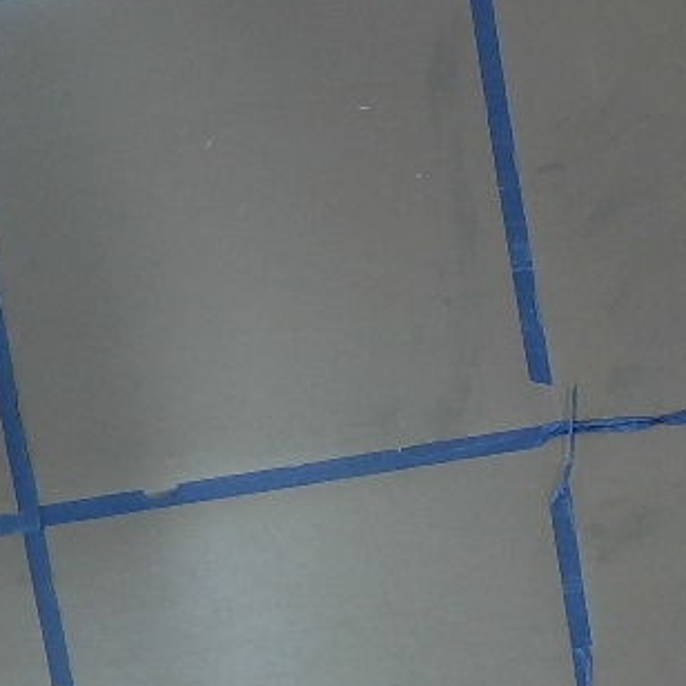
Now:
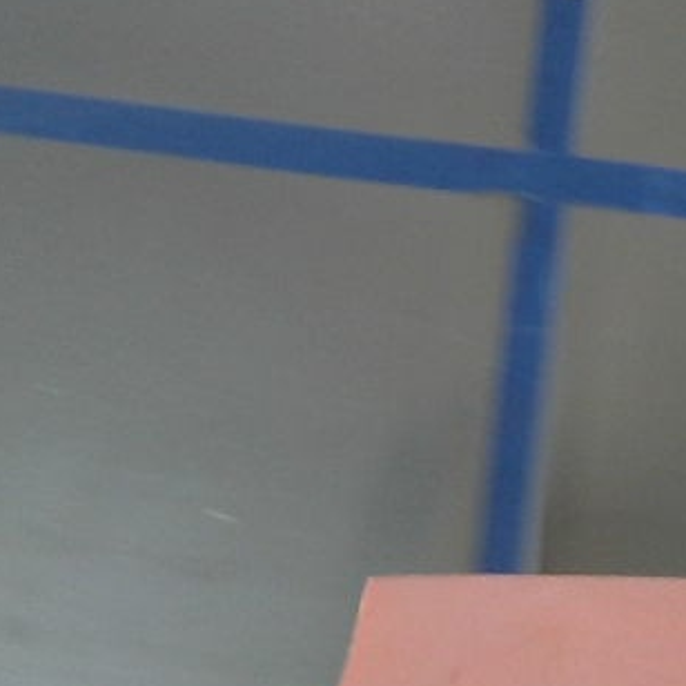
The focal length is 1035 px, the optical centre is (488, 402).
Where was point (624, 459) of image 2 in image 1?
[536, 26]
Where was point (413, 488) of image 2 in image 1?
[446, 70]
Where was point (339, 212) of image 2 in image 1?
out of view
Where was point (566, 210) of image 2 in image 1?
out of view
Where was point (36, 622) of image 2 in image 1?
[292, 189]
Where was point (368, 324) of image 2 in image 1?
[402, 0]
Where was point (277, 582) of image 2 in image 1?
[397, 133]
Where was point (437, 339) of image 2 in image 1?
out of view
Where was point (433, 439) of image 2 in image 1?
[448, 44]
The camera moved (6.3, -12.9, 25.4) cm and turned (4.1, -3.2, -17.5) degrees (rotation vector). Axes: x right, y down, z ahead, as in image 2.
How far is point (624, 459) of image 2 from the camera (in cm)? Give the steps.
In image 1: (536, 26)
Lens distortion: small
Corrected for the turn = (536, 26) rotated by (-4.1, 3.2, 17.5) degrees = (690, 144)
Disparity in y = 144 − 459 = -315 px
Pixels from centre = 144 − 402 = -258 px
Depth = (focal length × move down − pixels from centre × move ahead) ÷ disparity = (1035 × (-12.9) − (-258) × 25.4) ÷ (-315) = (-13351.5 − (-6553.2)) ÷ (-315) = -6798.3 ÷ (-315) = 21.6 cm
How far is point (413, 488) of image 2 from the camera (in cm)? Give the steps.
In image 1: (446, 70)
Lens distortion: small
Corrected for the turn = (446, 70) rotated by (-4.1, 3.2, 17.5) degrees = (592, 160)
Disparity in y = 160 − 488 = -328 px
Pixels from centre = 160 − 402 = -242 px
Depth = (focal length × move down − pixels from centre × move ahead) ÷ disparity = (1035 × (-12.9) − (-242) × 25.4) ÷ (-328) = (-13351.5 − (-6146.8)) ÷ (-328) = -7204.7 ÷ (-328) = 22.0 cm
